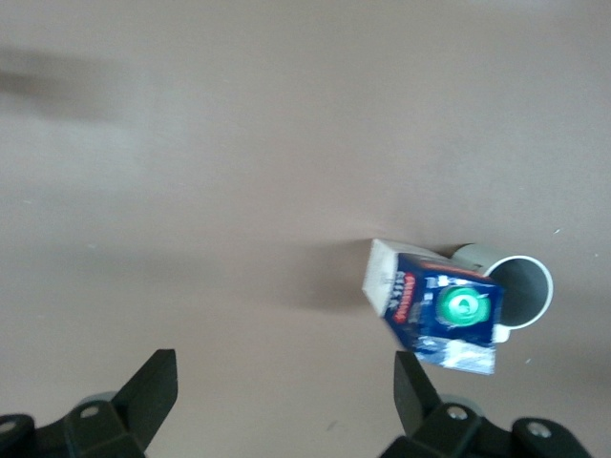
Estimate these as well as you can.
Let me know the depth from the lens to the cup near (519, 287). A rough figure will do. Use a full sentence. From where the picture was taken, the cup near (519, 287) is about 18 in away.
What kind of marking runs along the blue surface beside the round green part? Red lettering
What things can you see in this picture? A carton, a white mug and black gripper fingers
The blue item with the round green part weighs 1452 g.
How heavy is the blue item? 1452 g
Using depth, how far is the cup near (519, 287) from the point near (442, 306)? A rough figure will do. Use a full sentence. The segment joining the cup near (519, 287) and the point near (442, 306) has a length of 8 in.
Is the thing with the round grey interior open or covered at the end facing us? Open
